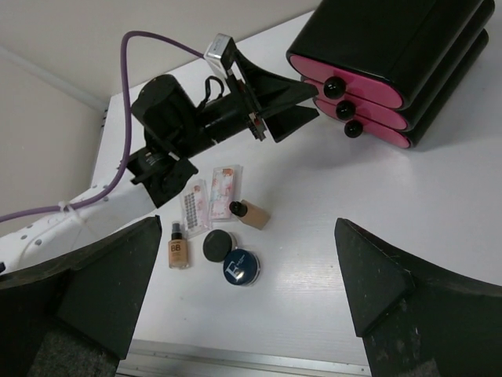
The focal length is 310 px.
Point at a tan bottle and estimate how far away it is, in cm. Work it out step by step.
Position in the image: (252, 215)
Opposite edges: (244, 222), (253, 205)
Size in the image = √((253 − 244)² + (222 − 205)²) = 19 px
Actual size ≈ 3.3 cm
Depth = focal length × actual size / size in the image = 310 × 3.3 / 19 = 53.8 cm
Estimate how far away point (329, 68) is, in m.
0.401
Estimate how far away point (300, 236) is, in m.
0.532
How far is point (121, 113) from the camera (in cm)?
93.8
